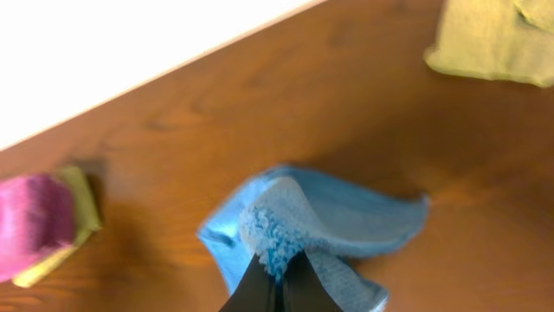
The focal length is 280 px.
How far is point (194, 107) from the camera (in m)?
0.457
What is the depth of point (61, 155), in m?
0.544
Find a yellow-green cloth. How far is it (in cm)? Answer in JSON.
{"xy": [70, 174], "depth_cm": 46.7}
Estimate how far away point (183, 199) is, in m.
0.400
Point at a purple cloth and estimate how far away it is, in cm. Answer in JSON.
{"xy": [37, 221], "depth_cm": 37.8}
